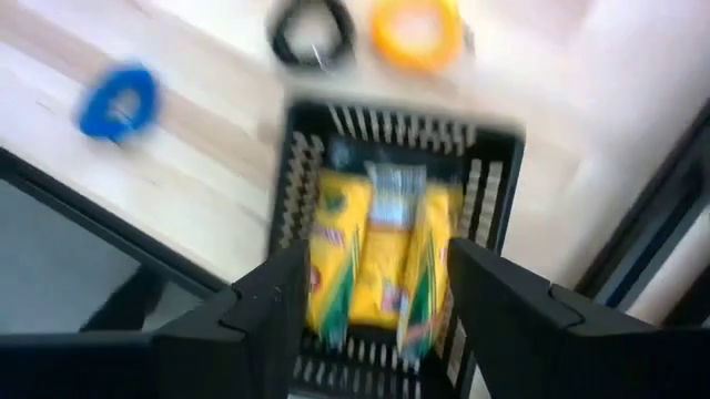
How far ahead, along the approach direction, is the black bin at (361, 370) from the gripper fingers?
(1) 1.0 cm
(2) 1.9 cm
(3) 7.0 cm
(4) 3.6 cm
3
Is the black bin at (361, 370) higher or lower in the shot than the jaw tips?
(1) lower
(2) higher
1
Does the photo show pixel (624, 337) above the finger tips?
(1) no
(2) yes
1
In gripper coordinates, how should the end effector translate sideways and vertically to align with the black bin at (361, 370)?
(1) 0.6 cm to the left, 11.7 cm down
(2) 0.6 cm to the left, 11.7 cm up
1
